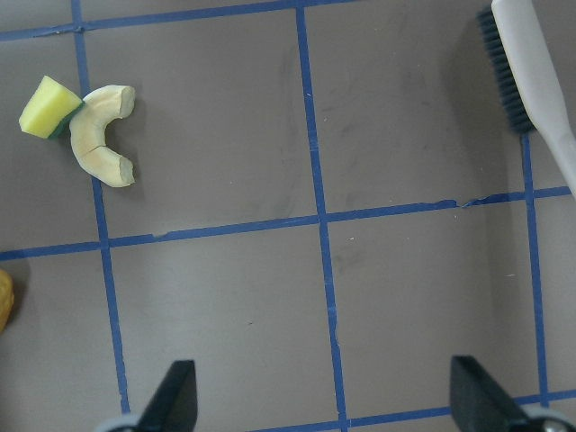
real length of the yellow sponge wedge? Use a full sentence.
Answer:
Based on the photo, the length of the yellow sponge wedge is estimated at 0.059 meters.
